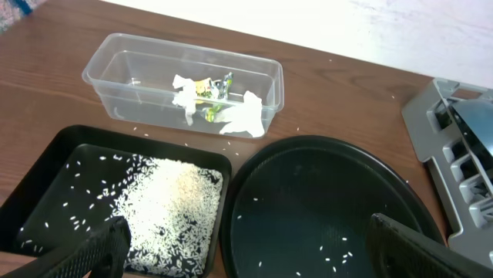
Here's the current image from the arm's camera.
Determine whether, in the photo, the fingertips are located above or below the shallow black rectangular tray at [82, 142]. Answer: Below.
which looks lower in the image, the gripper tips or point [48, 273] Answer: Point [48, 273].
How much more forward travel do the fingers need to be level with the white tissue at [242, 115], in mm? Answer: 336 millimeters.
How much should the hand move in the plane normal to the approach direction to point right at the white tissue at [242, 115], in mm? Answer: Left 9 millimeters, down 80 millimeters.
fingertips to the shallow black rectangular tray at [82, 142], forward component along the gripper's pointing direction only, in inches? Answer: 11.6 inches.
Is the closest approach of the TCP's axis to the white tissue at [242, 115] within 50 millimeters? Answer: No.
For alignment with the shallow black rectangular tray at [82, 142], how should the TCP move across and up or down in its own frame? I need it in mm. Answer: Left 273 millimeters, down 112 millimeters.
